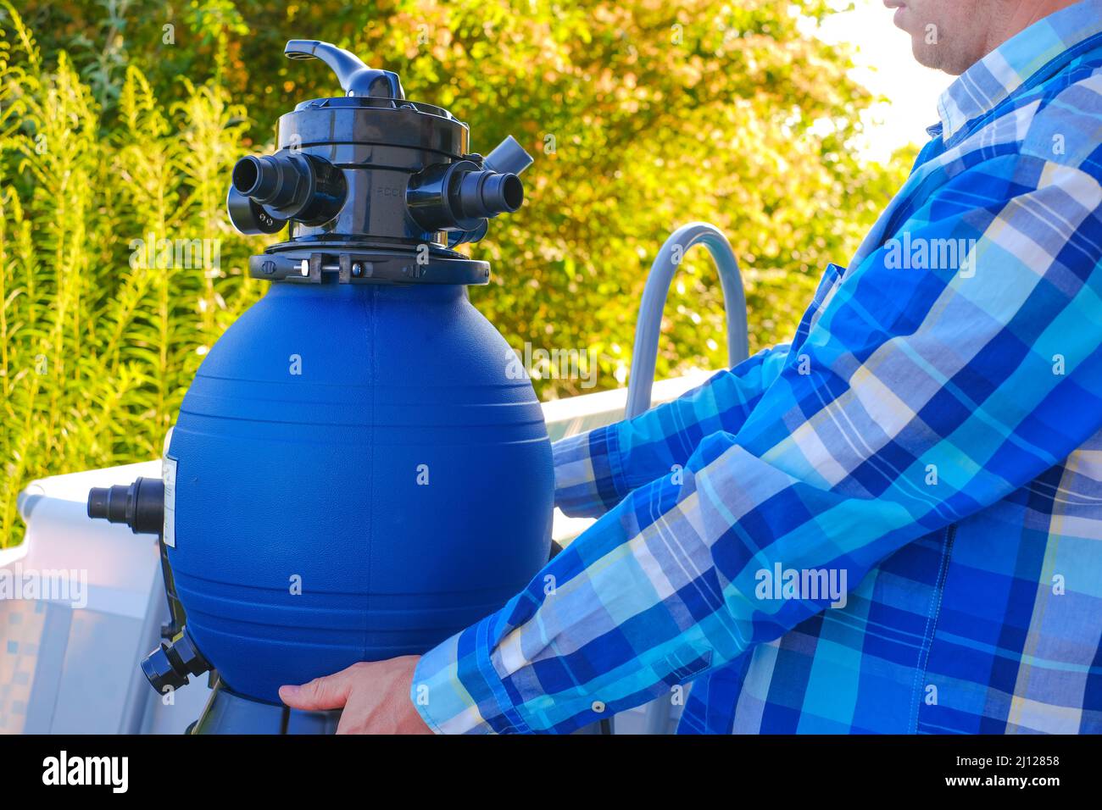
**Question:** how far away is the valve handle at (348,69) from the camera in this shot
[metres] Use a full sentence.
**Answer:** From where the picture was taken, the valve handle at (348,69) is about 1.383 m away.

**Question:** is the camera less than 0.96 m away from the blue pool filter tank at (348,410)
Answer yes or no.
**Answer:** no

